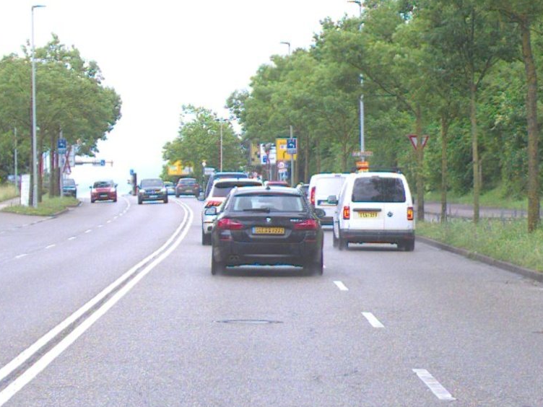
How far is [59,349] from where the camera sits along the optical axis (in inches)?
904

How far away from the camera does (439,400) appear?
56.8ft

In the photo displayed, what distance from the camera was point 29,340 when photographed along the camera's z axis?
24.1 metres

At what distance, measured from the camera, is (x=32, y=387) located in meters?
18.4

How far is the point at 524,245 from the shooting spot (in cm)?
4766

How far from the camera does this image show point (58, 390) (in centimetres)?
1844

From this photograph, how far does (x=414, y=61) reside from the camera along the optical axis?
6744 centimetres

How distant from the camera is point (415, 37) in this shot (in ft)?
224

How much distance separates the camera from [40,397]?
699 inches
